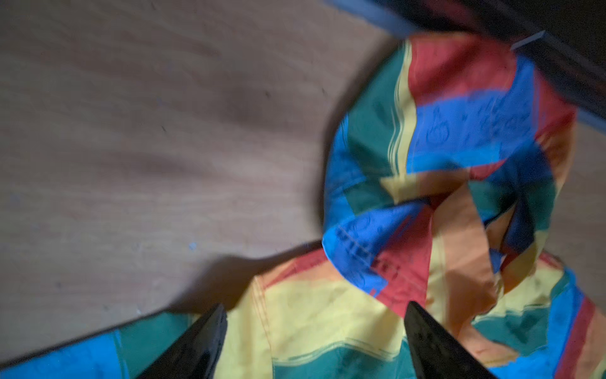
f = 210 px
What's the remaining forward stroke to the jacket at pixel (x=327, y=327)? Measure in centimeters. Approx. 5 centimeters.
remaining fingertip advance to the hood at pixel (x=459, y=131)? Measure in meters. Approx. 0.14 meters.
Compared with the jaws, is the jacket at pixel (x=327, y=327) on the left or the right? Right.
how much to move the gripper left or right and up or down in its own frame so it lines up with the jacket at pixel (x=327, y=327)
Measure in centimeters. 2 centimeters to the right; 10 centimeters down.
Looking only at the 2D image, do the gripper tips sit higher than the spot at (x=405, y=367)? Yes.
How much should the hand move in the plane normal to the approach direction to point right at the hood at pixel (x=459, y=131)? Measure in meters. 0.15 meters to the right; 0.04 meters up.
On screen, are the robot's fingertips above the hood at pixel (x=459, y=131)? No.
